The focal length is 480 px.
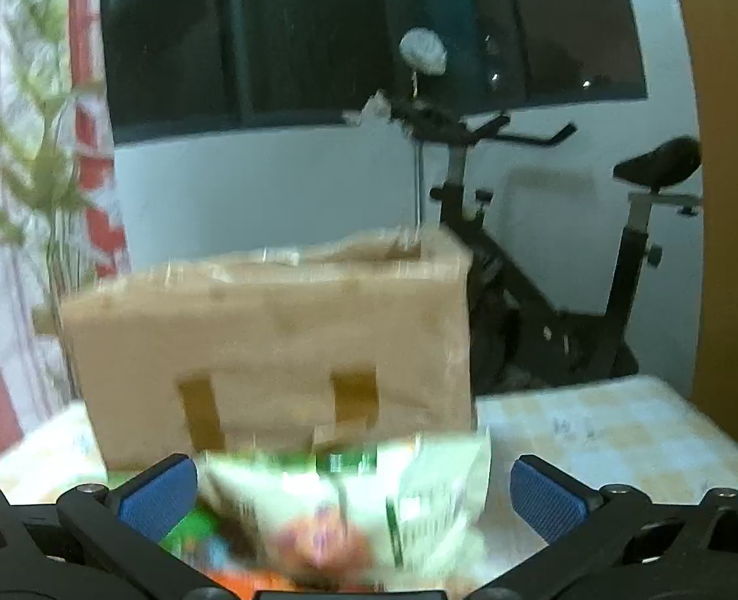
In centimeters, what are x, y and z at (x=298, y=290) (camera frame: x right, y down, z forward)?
(-4.2, -0.6, 28.9)

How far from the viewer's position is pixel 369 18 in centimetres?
179.5

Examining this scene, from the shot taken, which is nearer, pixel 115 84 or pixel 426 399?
pixel 426 399

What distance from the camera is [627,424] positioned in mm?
476

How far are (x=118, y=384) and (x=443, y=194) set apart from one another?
125.6cm

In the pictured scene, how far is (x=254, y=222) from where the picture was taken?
142.2cm

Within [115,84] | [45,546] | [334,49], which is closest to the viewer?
[45,546]

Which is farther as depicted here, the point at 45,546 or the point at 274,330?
the point at 274,330

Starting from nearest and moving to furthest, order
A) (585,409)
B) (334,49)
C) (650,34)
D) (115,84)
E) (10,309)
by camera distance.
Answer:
(585,409)
(10,309)
(650,34)
(115,84)
(334,49)

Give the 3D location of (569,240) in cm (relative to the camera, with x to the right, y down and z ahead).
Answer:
(62.1, -19.1, 142.9)

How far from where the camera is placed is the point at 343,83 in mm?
1745

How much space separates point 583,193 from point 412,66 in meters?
0.879

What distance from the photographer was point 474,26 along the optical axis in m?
1.704

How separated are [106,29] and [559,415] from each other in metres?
1.585

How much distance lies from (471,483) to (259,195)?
51.60 inches

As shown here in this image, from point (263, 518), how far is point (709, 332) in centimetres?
75.0

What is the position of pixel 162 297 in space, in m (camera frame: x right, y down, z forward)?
(-0.135, -0.003, 0.302)

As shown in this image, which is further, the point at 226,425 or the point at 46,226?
the point at 46,226

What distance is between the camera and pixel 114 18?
1213 mm

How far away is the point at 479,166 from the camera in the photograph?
1.630m

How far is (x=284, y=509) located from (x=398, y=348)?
0.380 feet

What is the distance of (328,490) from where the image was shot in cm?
24.2

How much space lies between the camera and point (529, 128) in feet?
4.782
